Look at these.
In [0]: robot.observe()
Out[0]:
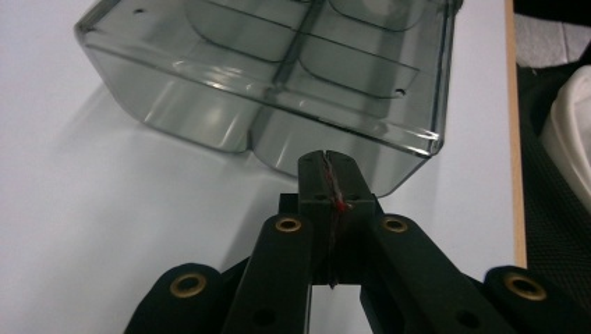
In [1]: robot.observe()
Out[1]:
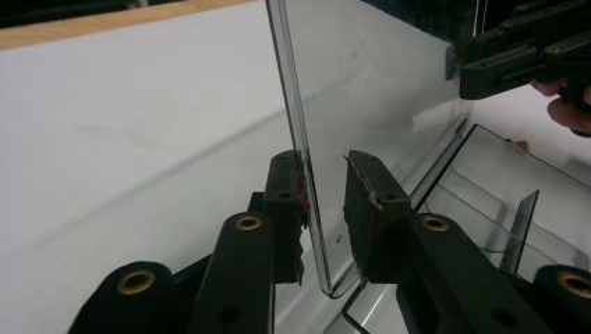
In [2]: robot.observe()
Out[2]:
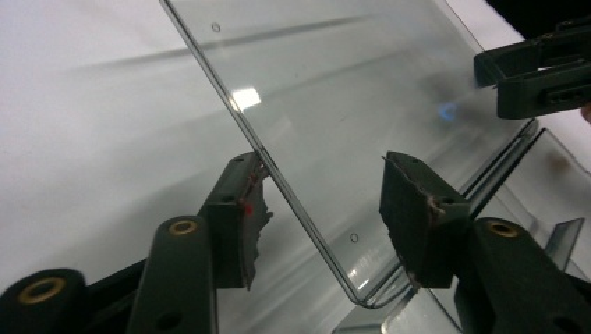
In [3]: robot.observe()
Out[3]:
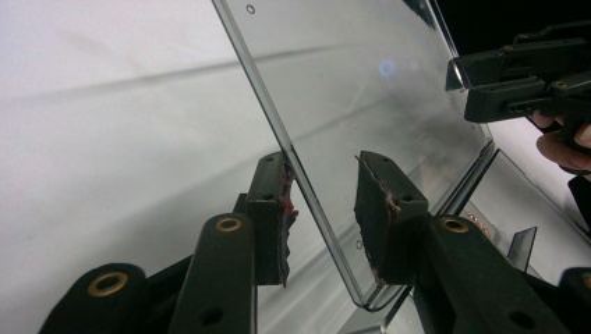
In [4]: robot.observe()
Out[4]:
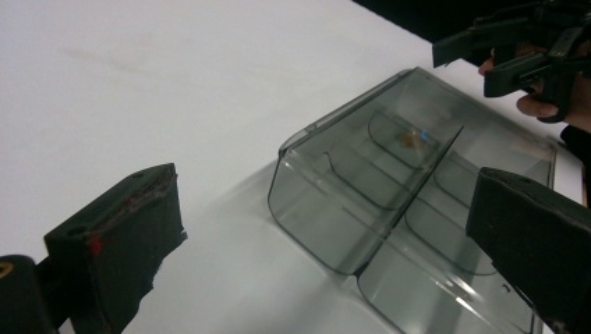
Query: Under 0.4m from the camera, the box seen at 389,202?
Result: Yes
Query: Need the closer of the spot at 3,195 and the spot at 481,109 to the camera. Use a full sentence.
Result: Of the spot at 3,195 and the spot at 481,109, the one in front from the camera's view is the spot at 3,195.
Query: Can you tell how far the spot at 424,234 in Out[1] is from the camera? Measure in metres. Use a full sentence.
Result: The spot at 424,234 in Out[1] appears at a camera distance of 0.068m.
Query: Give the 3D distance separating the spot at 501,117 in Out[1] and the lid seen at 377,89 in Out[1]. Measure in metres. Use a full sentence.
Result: The 3D distance between the spot at 501,117 in Out[1] and the lid seen at 377,89 in Out[1] comes to 0.275m.
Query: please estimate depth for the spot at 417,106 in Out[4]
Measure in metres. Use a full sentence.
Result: The spot at 417,106 in Out[4] sits 0.269m from the camera.
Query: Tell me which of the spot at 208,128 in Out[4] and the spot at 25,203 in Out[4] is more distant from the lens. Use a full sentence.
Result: Ranking the spot at 208,128 in Out[4] and the spot at 25,203 in Out[4] by depth, the farther comes out as the spot at 208,128 in Out[4].
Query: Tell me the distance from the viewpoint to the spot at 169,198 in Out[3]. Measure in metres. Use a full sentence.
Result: The spot at 169,198 in Out[3] lies at roughly 0.137m from the camera.
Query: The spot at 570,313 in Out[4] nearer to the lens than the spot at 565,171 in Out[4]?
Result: Yes
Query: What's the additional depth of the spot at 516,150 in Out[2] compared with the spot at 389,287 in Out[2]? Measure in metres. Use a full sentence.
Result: Compared with the spot at 389,287 in Out[2], the spot at 516,150 in Out[2] is farther from the lens by 0.077m.
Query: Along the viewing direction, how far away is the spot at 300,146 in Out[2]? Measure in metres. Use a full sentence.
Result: The scene depth at the spot at 300,146 in Out[2] is 0.165m.
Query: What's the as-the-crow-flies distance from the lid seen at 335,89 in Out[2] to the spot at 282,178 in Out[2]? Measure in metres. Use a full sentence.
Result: The segment joining the lid seen at 335,89 in Out[2] and the spot at 282,178 in Out[2] has a length of 0.082m.
